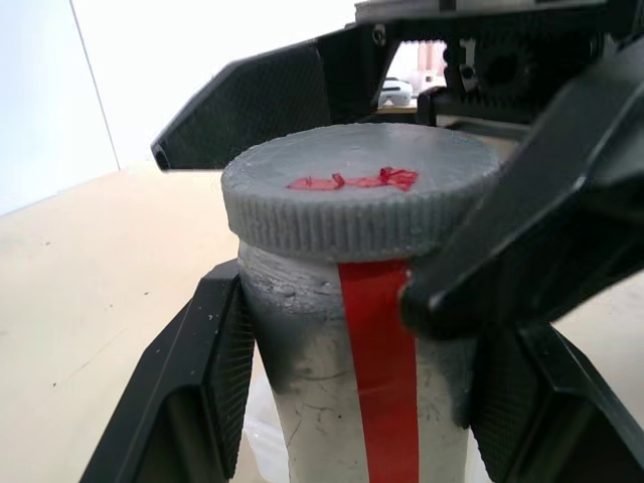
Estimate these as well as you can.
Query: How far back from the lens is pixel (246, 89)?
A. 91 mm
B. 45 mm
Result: A
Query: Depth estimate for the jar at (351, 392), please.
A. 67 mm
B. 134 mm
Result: A
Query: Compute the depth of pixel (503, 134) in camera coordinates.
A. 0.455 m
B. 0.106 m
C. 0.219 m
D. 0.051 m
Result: B
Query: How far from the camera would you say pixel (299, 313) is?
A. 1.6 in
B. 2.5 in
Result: B
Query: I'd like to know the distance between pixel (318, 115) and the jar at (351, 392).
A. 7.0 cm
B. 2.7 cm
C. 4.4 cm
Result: A
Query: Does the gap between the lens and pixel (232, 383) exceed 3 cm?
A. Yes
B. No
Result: A
